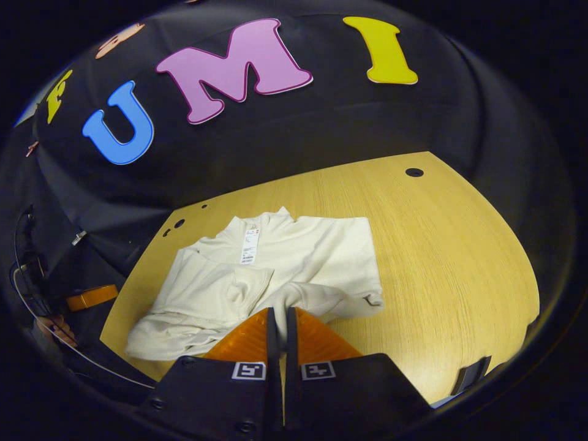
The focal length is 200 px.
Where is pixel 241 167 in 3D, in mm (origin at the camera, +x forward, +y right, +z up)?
(630, -177, 207)

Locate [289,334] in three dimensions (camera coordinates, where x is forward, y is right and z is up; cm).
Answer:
(9.7, -0.1, -7.5)

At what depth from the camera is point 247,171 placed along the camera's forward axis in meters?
0.648

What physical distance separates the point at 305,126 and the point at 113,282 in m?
1.254

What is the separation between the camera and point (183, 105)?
396 mm

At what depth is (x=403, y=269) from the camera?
0.920 feet

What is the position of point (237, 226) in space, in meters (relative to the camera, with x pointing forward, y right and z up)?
(0.514, -0.151, -0.019)

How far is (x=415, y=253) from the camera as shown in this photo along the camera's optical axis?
295mm

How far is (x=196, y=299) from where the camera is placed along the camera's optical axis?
1.004 ft

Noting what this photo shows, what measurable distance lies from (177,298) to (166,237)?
424 millimetres

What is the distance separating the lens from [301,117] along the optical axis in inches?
19.25

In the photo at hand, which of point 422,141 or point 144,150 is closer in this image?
point 144,150

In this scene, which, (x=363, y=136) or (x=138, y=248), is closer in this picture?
(x=363, y=136)

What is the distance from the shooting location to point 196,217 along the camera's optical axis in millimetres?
681

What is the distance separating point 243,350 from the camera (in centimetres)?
7.7

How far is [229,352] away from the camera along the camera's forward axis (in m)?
0.073

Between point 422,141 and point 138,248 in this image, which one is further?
point 138,248

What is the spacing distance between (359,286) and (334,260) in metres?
0.072

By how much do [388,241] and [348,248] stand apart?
82 millimetres

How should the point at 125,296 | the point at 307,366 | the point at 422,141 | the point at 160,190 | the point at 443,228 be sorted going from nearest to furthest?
the point at 307,366, the point at 443,228, the point at 125,296, the point at 422,141, the point at 160,190

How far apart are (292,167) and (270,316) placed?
59.8 cm

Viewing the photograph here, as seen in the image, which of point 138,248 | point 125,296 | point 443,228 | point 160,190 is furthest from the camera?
point 138,248

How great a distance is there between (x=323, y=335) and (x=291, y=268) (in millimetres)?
259
